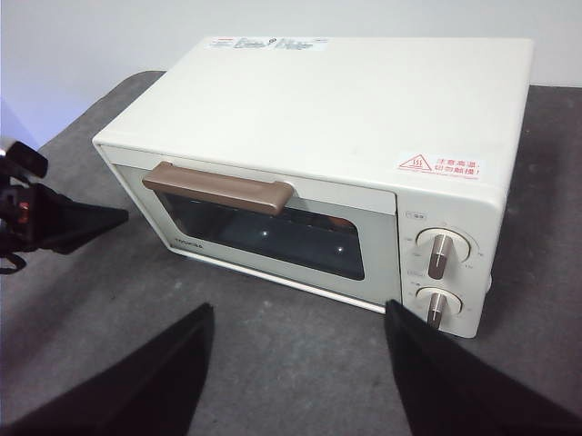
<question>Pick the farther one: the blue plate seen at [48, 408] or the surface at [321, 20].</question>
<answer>There isn't a blue plate in this view.</answer>
